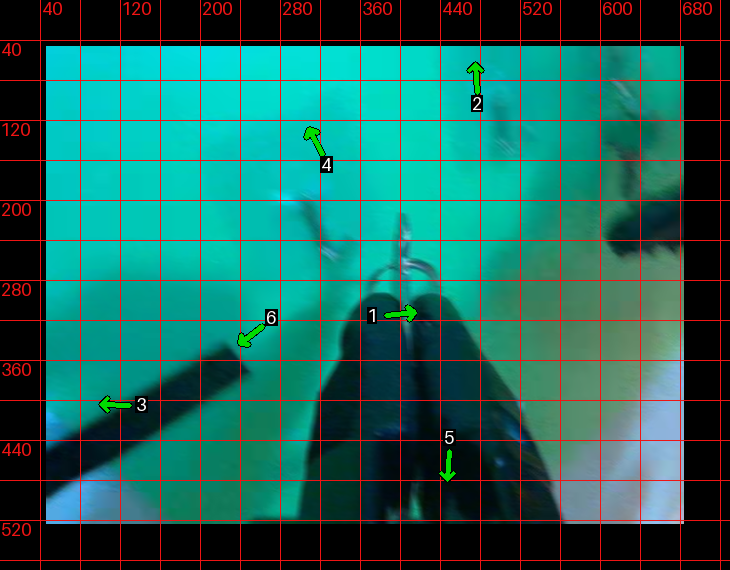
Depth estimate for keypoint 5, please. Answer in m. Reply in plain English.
It's about 0.061 m away.
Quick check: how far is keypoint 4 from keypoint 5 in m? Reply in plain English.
Looks like 0.102 m.
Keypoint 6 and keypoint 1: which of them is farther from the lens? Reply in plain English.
My answer is keypoint 6.
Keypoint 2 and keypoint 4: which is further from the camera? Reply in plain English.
Keypoint 2 lies farther out.
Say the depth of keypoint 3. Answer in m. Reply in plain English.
Somewhere near 0.116 m.
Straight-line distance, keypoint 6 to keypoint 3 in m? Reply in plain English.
That's roughly 0.042 m.
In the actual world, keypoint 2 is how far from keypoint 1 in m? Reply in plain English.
The distance is about 0.111 m.
